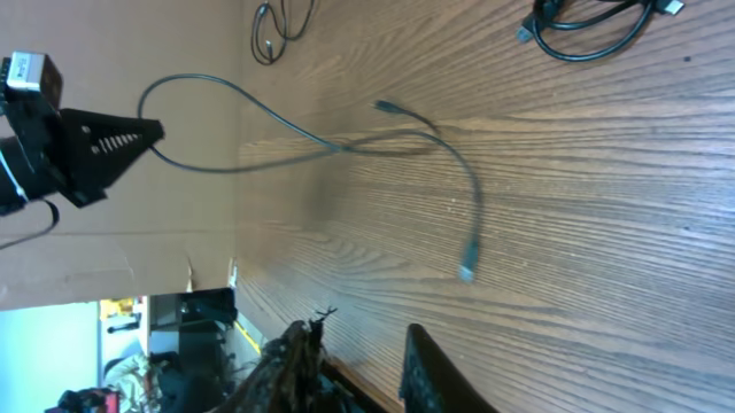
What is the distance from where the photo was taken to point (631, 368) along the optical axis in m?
0.26

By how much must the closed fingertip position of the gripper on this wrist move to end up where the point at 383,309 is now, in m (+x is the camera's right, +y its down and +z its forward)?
(0.025, 0.101, 0.390)

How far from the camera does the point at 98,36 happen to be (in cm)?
77.0

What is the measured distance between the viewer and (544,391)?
313 mm

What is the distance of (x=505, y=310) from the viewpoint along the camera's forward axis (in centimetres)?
34.3

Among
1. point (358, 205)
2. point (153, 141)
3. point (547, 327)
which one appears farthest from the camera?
point (358, 205)

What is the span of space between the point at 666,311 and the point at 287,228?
0.59 m

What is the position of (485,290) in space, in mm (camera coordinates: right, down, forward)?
(117, 84, 361)

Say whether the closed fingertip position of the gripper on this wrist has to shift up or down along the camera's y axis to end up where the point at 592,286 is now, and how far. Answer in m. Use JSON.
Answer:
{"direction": "down", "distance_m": 0.028}

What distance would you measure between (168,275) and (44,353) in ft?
12.16

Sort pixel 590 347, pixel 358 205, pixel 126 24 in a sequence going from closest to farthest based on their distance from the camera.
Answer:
pixel 590 347
pixel 358 205
pixel 126 24

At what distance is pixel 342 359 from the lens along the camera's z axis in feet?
1.85

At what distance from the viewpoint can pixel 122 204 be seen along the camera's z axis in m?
0.82

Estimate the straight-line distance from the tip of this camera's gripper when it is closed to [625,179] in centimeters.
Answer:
25.9

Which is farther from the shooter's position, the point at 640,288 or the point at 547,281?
the point at 547,281

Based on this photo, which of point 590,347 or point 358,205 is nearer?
point 590,347

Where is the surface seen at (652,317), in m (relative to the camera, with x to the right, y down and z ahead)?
(0.197, 0.077, 0.252)

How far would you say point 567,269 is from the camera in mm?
298

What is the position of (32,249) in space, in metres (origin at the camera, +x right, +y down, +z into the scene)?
(-0.664, 0.090, 0.739)

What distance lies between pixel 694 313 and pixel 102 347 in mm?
4543

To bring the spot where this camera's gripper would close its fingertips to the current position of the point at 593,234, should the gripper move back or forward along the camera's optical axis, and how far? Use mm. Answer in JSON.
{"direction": "forward", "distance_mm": 188}

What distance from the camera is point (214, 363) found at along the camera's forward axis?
3887 millimetres

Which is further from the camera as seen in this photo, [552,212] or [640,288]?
[552,212]

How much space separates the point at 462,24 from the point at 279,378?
15.78 inches

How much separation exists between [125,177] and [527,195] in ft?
2.73

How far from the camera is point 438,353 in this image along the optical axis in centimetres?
7.4

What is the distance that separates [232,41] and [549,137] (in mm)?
855
